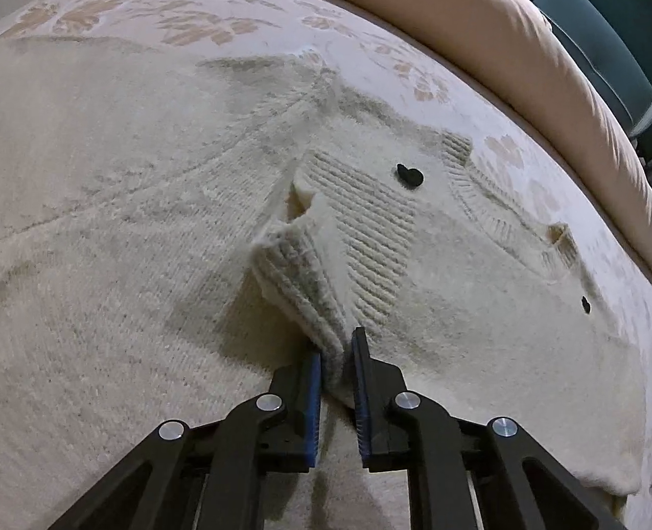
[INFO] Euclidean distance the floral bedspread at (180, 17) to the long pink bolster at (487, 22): 45.9 centimeters
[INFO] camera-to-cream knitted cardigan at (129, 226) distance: 10.3 centimeters
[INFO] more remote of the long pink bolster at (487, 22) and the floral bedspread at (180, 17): the long pink bolster
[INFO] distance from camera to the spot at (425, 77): 31.0 centimeters
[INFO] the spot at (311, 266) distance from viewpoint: 10.3 centimeters
